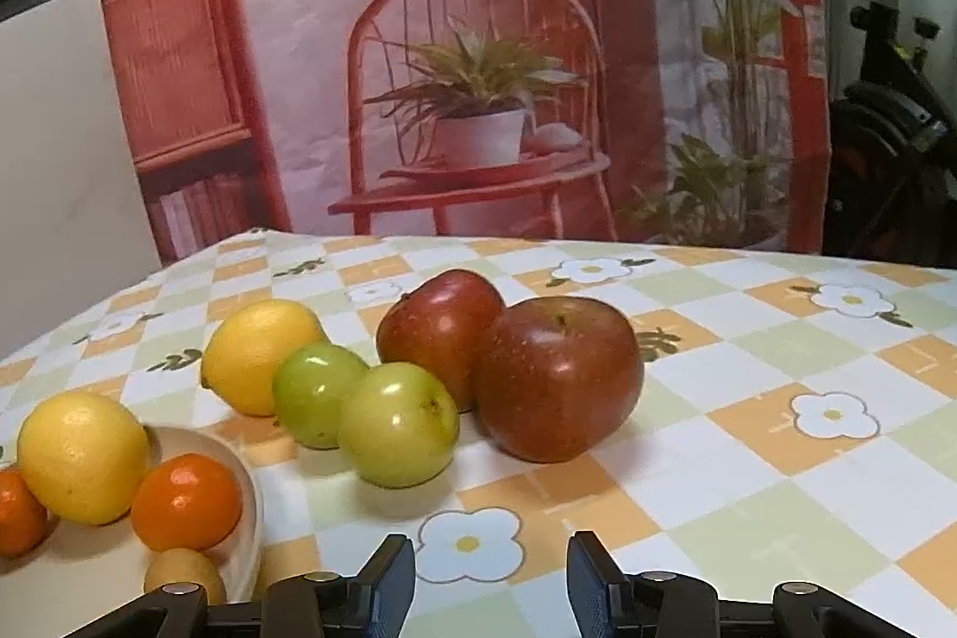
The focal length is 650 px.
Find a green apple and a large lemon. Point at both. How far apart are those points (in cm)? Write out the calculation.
Green apple: pixel (398, 430), depth ~ 22.7 cm
Large lemon: pixel (81, 449), depth ~ 21.5 cm
Gap across the image ~ 12.7 cm
Depth gap = 22.7 - 21.5 = 1.2 cm
Distance = sqrt(gap across the image**2 + depth gap**2) = sqrt(12.7**2 + 1.2**2) = 12.8 cm
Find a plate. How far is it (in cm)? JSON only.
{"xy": [28, 601], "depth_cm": 19.8}
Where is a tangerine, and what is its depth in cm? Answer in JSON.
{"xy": [186, 503], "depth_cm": 19.9}
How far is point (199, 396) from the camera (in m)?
0.34
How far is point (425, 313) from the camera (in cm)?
26.3
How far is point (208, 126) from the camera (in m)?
0.81
